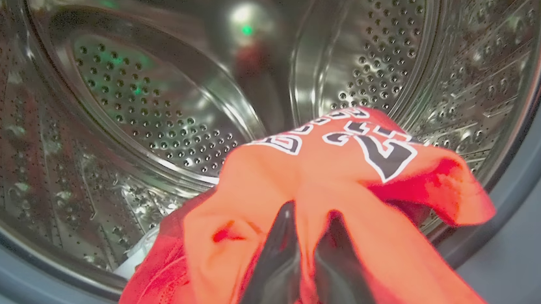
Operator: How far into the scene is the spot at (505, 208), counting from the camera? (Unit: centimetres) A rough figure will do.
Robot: Close to 15 centimetres.
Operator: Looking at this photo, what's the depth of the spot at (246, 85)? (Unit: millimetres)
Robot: That's 443 millimetres.
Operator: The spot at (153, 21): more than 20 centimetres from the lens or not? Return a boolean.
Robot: true
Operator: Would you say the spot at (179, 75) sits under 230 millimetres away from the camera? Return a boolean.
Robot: false
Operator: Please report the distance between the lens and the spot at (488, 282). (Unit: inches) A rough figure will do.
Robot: It's 6 inches away.
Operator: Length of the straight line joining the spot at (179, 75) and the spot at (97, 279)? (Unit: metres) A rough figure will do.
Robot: approx 0.29 metres
